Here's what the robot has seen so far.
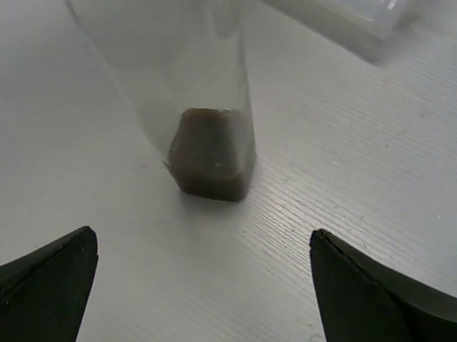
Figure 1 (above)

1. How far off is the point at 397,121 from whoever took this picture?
It's about 11.9 inches away.
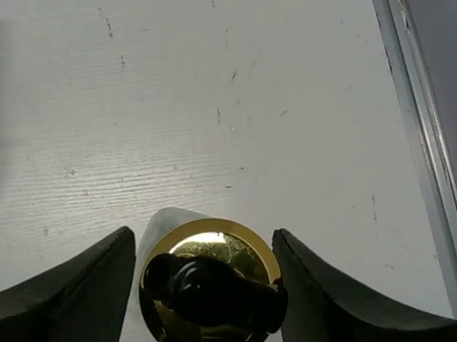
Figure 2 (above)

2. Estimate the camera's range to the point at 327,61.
I'd say 16.2 inches.
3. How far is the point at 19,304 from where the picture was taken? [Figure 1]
It's roughly 3.5 inches from the lens.
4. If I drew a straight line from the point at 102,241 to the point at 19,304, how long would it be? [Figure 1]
Roughly 8.2 inches.
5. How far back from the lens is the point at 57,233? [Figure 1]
11.7 inches or so.
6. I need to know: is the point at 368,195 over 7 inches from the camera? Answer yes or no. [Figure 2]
Yes
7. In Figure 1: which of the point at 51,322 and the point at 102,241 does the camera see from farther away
I'd go with the point at 102,241.
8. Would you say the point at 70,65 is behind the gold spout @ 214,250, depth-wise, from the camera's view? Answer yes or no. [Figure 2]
Yes
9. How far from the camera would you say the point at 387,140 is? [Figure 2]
Roughly 15.9 inches from the viewpoint.
